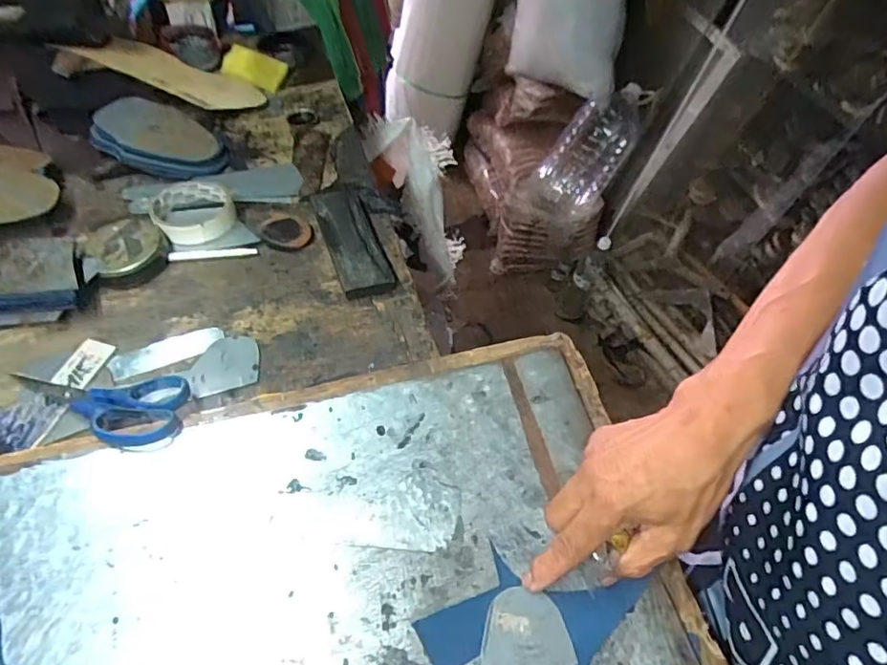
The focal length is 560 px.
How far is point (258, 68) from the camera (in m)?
0.808
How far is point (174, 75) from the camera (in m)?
0.746
